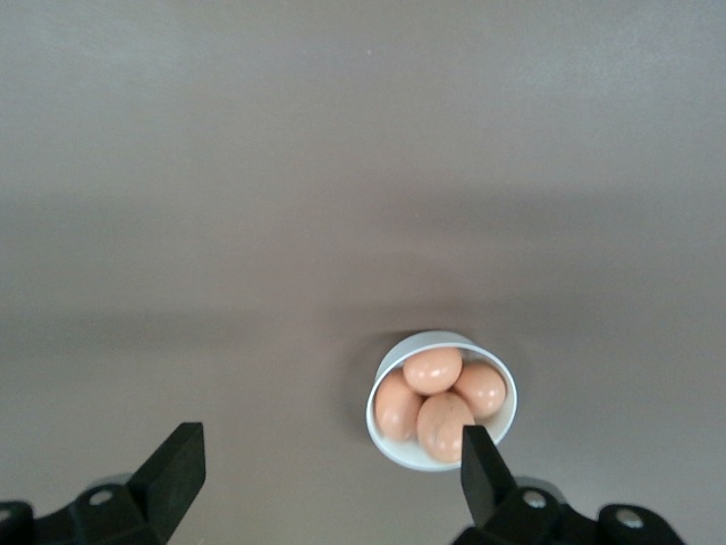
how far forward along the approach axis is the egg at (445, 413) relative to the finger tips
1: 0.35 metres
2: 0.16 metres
2
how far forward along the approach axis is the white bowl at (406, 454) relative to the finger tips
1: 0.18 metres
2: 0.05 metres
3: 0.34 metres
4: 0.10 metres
1
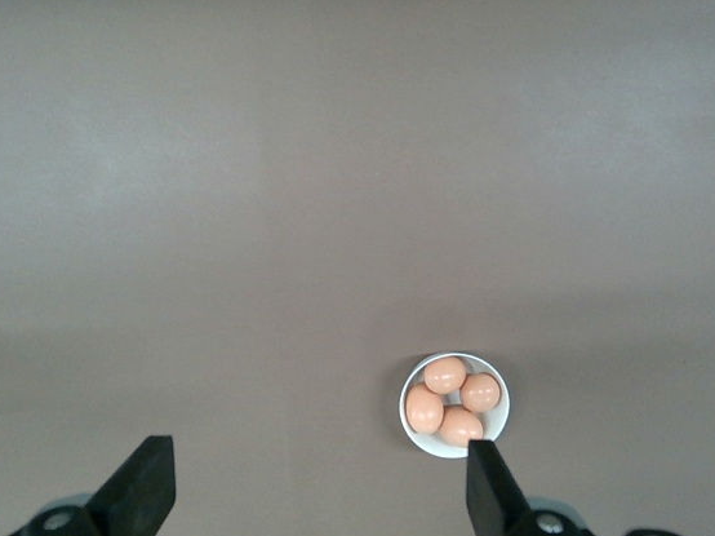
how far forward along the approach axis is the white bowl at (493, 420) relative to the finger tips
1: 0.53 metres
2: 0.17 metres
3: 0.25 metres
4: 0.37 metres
4
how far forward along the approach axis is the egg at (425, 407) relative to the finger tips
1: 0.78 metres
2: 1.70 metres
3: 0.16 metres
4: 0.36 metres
4
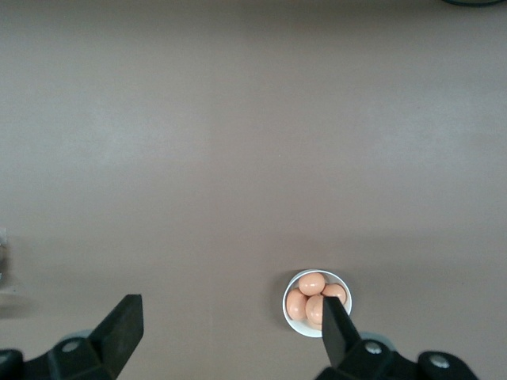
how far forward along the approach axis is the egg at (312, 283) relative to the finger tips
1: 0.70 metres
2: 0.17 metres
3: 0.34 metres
3
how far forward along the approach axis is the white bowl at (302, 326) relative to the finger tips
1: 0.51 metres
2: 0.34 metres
2
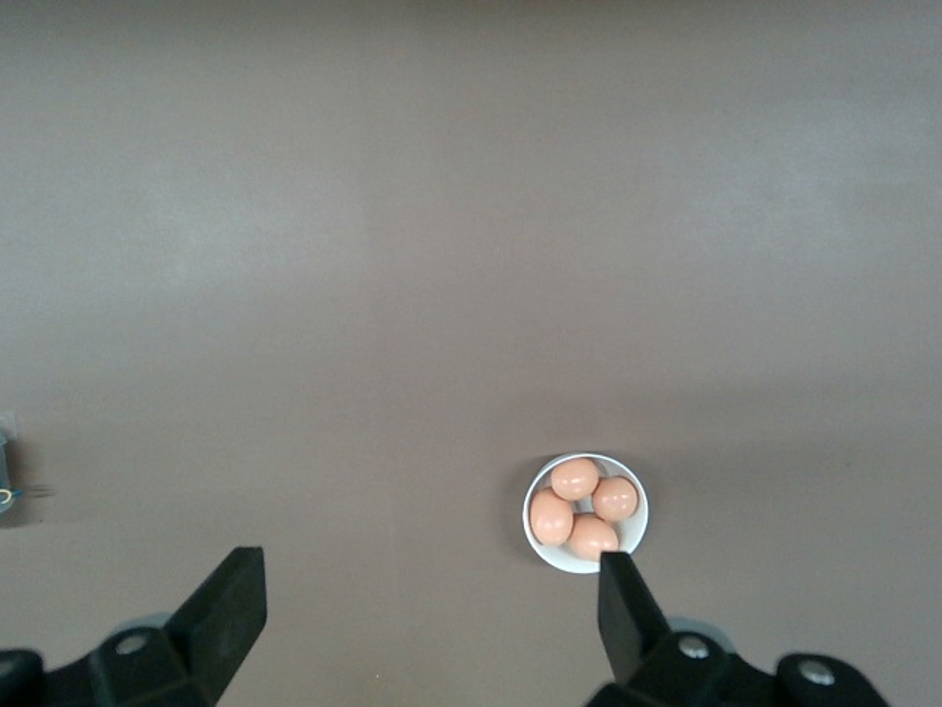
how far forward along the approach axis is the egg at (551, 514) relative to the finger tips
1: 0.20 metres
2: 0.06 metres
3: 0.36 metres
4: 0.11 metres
3
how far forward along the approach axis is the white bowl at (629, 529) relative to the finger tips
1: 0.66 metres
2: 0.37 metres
2
